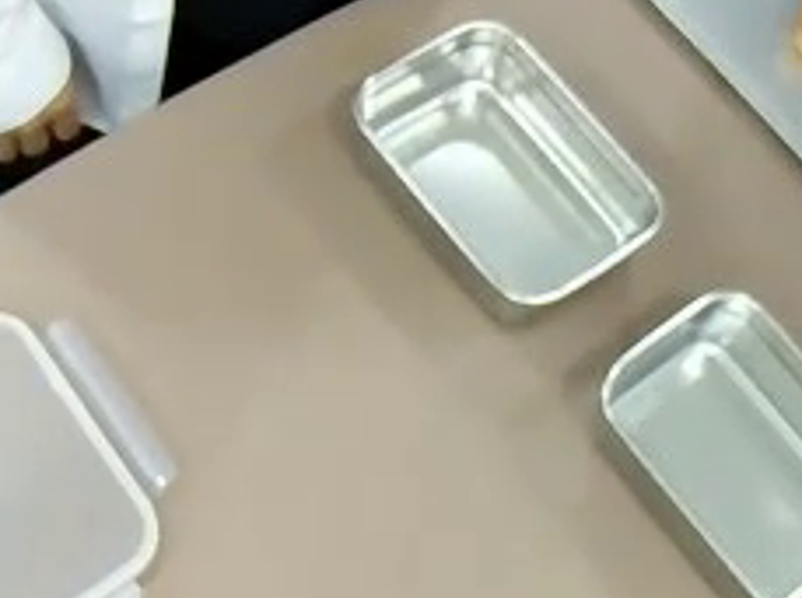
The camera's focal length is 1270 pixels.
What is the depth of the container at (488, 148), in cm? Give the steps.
Real span ≈ 18.5 cm
Edges: (409, 54), (597, 276)
Apparent span = sqrt((597 - 409)^2 + (276 - 54)^2) = 291 px
Depth = focal length * real span / apparent span = 1270 * 18.5 / 291 = 80.7 cm
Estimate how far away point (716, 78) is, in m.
0.871
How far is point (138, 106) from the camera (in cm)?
80.8
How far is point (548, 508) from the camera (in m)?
0.744
